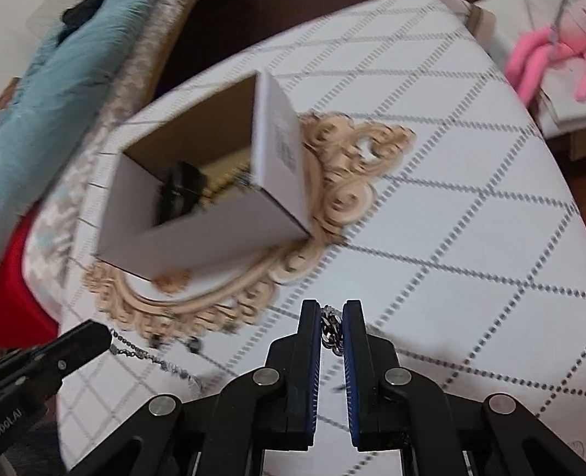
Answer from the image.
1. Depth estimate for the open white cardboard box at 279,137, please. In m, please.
Approximately 0.228 m.
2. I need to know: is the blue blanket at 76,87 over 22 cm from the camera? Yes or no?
Yes
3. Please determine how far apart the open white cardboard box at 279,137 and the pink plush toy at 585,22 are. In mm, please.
Estimated: 651 mm.
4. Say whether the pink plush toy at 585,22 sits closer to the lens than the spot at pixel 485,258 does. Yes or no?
No
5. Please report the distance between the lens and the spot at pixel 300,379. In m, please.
Depth: 0.076 m.
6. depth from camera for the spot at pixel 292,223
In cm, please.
Depth: 22.4 cm.
